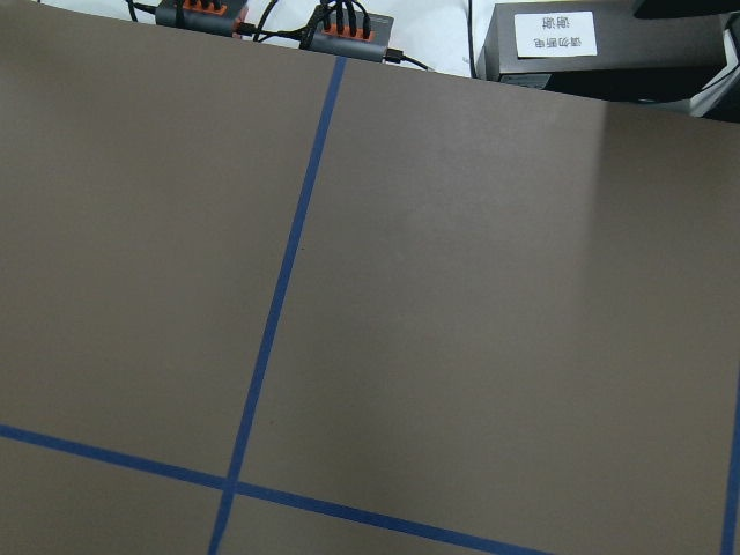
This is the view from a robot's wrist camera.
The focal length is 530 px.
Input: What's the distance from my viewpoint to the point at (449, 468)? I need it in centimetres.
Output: roughly 44.0 cm
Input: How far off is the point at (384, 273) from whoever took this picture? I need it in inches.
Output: roughly 18.6 in
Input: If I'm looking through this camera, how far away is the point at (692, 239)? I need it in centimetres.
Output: roughly 46.5 cm
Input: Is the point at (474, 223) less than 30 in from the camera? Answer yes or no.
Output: yes
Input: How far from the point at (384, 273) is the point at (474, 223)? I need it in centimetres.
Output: roughly 9.2 cm
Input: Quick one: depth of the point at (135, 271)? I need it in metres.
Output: roughly 0.481 m
